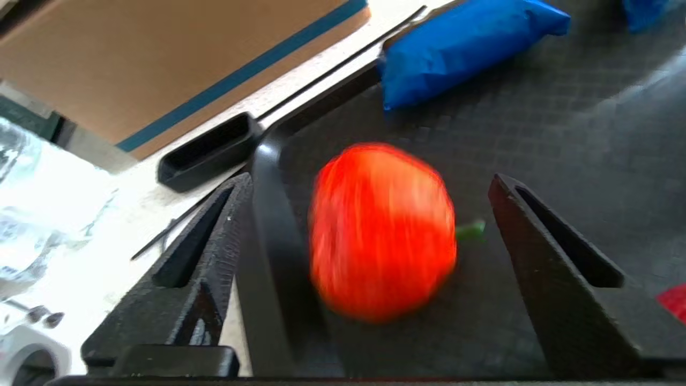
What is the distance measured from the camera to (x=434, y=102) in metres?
0.237

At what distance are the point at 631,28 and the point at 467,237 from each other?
0.536 ft

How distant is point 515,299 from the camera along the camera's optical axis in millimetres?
167

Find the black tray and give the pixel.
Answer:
[536, 139]

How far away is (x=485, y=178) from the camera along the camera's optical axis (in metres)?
0.198

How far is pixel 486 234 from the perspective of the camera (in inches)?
7.29

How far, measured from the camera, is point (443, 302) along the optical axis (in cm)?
17.7

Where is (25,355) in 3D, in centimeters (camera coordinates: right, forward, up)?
(-19.5, 21.0, -9.8)

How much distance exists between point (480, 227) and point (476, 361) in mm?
67

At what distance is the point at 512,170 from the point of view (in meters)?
0.195

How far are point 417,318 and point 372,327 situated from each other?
0.082ft

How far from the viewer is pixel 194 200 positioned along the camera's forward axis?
0.298 m

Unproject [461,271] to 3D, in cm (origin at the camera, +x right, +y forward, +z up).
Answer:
(6.1, 18.2, -4.0)

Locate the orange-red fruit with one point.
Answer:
[382,230]

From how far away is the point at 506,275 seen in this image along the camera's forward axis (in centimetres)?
17.4

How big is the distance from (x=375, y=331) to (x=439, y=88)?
0.504 feet
